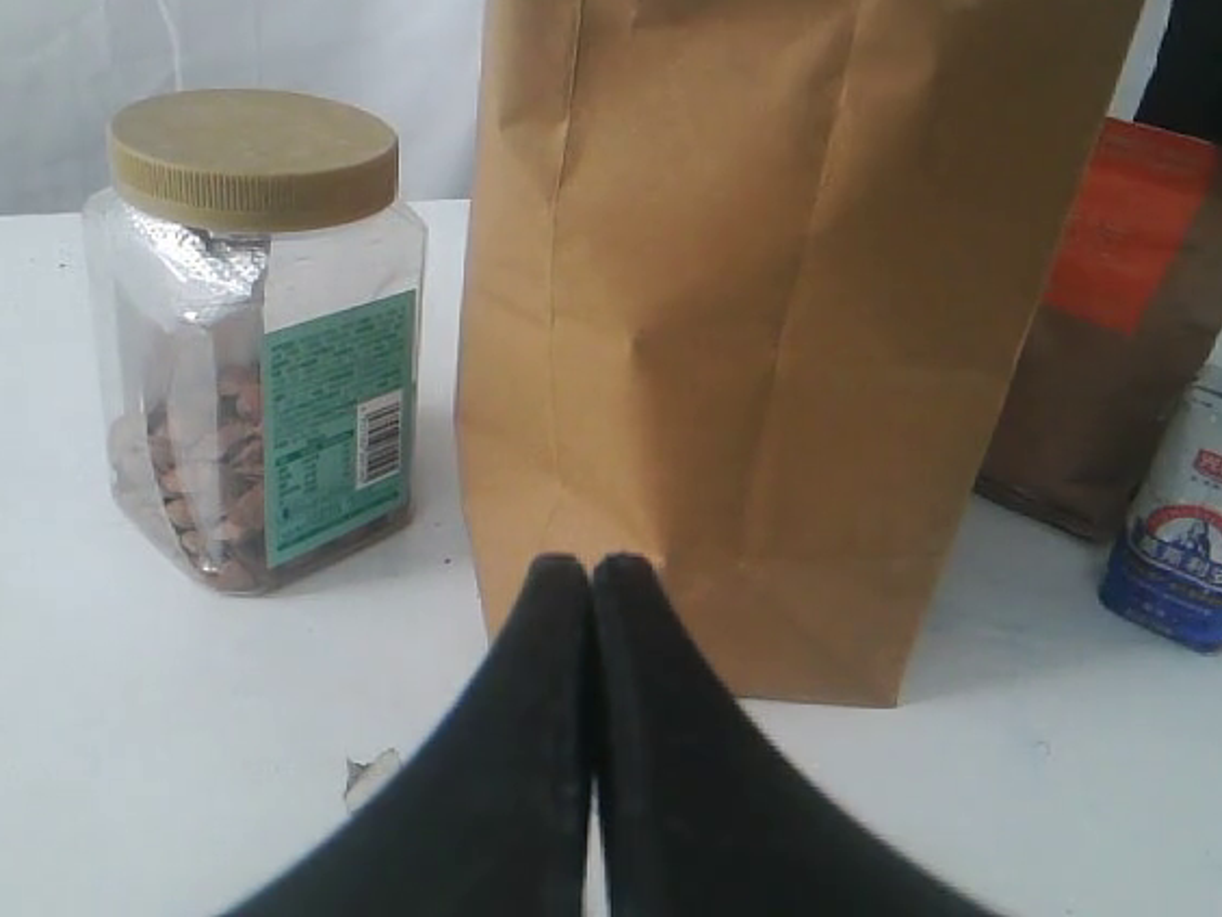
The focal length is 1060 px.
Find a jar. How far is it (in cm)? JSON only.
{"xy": [256, 250], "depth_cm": 33.6}
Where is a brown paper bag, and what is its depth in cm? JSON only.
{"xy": [789, 113], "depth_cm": 27.0}
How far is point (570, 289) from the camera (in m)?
0.304
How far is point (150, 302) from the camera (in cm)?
34.9
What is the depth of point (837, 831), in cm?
6.8
